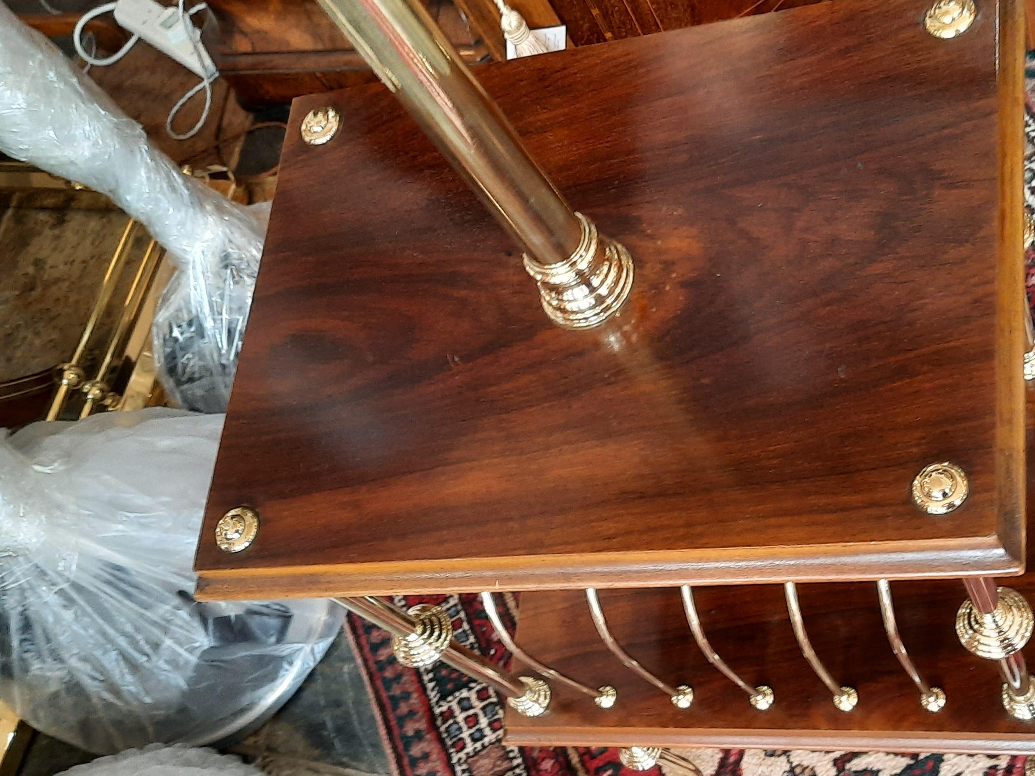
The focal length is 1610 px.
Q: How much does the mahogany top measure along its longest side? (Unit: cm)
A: 39.5
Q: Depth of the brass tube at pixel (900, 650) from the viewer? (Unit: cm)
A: 83.6
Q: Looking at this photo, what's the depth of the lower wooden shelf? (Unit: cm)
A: 93.8
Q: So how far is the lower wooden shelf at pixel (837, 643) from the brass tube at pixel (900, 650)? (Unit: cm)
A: 10.5
